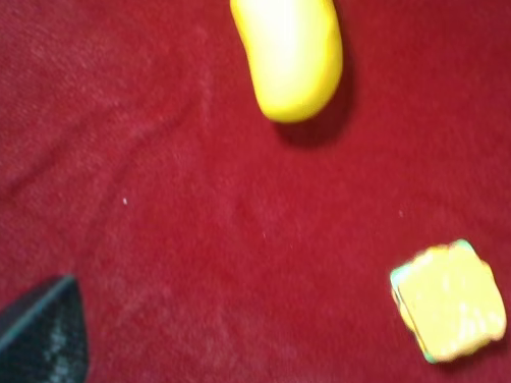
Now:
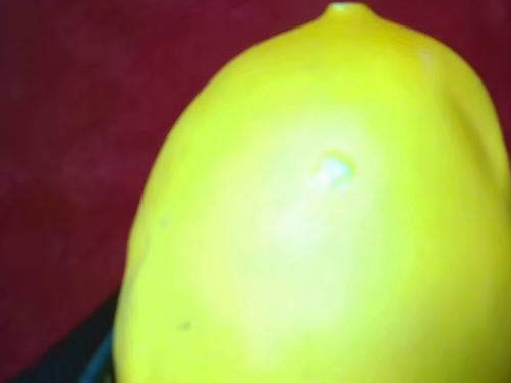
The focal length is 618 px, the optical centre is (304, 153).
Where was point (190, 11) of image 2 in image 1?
out of view
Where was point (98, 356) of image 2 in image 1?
on the gripper
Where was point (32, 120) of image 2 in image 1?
out of view
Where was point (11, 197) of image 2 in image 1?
out of view
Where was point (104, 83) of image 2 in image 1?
out of view
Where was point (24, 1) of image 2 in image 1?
out of view
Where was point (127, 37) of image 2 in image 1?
out of view
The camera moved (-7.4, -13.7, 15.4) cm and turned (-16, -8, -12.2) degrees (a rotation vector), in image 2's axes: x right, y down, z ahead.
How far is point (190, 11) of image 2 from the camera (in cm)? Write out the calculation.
In image 1: out of view, so can't triangulate
Depth by eye ≈ 23.0 cm
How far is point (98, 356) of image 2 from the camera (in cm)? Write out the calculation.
In image 1: it moves with the camera, so can't triangulate
Depth by eye ≈ 7.8 cm
